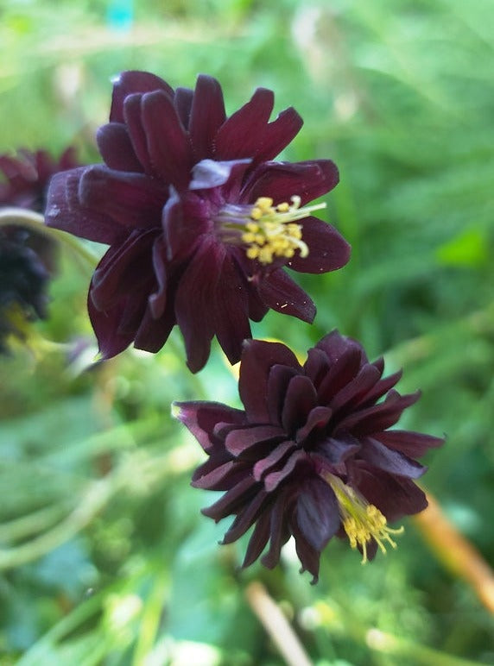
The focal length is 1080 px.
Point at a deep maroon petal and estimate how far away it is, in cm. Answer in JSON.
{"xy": [198, 304], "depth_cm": 15.1}
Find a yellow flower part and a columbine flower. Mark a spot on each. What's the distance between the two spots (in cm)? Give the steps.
Yellow flower part: pixel (361, 518), depth ≈ 15.6 cm
Columbine flower: pixel (196, 216), depth ≈ 15.2 cm
Offset across the image ≈ 4.9 cm
Depth offset = 15.6 - 15.2 = 0.4 cm
Total distance = sqrt(offset across the image^2 + depth offset^2) = sqrt(4.9^2 + 0.4^2) = 4.9 cm
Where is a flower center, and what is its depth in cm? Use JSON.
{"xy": [268, 228], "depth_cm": 14.7}
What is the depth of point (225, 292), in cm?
15.6
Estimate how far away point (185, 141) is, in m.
0.145
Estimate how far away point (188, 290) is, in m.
0.150
